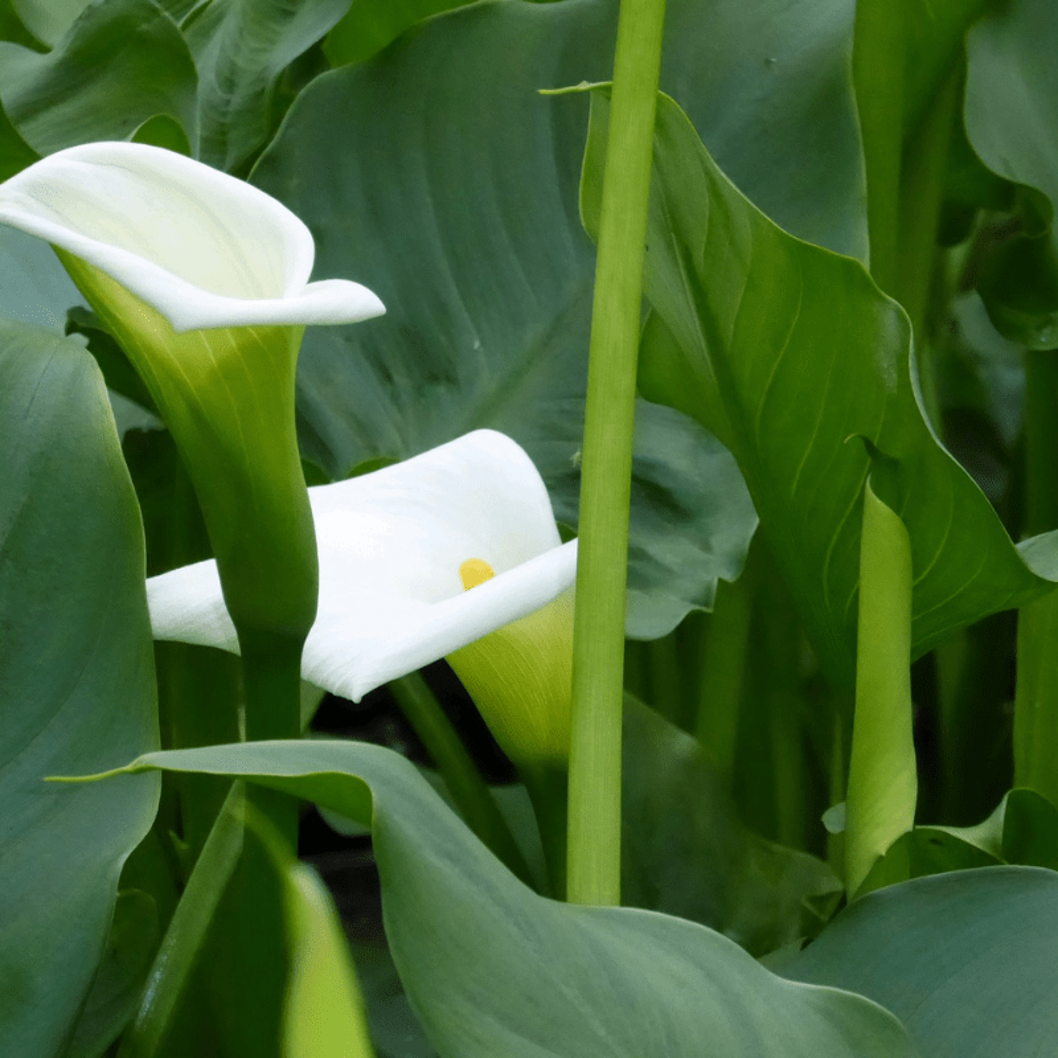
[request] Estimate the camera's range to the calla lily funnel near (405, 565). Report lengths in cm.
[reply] 52.1 centimetres
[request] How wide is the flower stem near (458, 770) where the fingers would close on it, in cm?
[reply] 1.2 centimetres
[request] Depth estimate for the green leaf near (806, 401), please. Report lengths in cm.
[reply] 50.5 centimetres
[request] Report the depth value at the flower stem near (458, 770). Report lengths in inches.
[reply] 27.3 inches
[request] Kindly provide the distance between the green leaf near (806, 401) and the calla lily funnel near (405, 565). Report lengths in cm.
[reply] 11.8 centimetres
